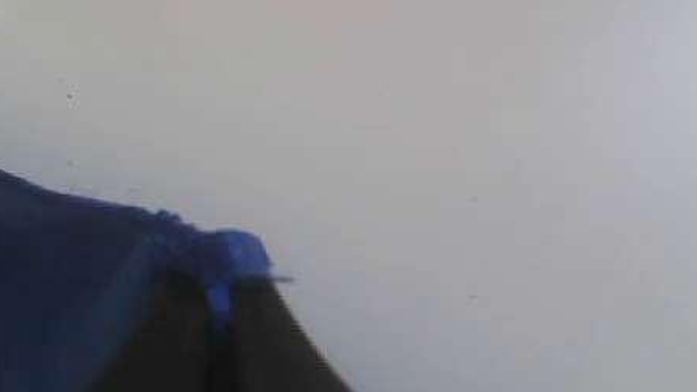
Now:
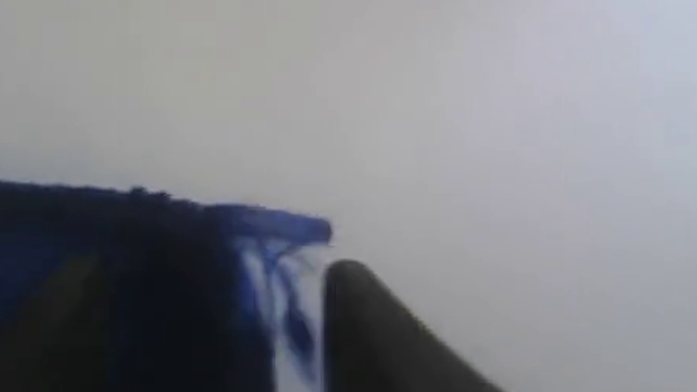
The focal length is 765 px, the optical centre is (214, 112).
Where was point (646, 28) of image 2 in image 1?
out of view
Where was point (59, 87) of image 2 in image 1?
[394, 4]
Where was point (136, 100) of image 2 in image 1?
[426, 7]
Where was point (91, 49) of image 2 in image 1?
out of view
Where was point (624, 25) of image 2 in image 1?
out of view
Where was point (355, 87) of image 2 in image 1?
out of view
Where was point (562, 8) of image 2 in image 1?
out of view
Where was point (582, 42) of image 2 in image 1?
out of view
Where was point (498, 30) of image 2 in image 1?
out of view
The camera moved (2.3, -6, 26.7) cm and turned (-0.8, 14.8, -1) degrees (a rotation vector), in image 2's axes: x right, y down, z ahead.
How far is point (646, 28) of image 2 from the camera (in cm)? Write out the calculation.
Same point in image 1: out of view, so can't triangulate
Depth: about 20.9 cm
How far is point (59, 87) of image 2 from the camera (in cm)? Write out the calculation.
Same point in image 1: (394, 4)
Lens distortion: small
Without the rotation = (394, 4) rotated by (0.8, -14.8, 1) degrees = (195, -3)
Parallax in x = 195 - 59 = 136 px
Pixels from centre = 195 - 214 = -19 px
Depth = (focal length * move right - pixels from centre * move ahead) / parallax = (765 * 2.3 - (-19) * 26.7) / 136 = (1759.5 - (-507.3)) / 136 = 2266.8 / 136 = 16.7 cm
